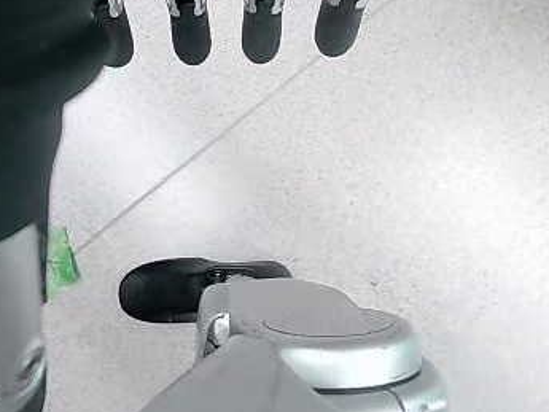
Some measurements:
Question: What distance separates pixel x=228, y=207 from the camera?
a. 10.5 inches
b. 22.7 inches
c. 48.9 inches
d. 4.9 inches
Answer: b. 22.7 inches

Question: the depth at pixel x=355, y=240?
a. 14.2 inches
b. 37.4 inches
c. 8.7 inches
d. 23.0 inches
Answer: d. 23.0 inches

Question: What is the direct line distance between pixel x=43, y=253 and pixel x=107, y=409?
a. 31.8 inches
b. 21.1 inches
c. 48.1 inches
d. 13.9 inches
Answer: b. 21.1 inches

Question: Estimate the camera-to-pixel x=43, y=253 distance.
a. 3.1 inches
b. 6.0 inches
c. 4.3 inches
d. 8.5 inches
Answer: a. 3.1 inches

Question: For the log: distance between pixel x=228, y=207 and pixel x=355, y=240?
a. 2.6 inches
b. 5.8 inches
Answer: b. 5.8 inches

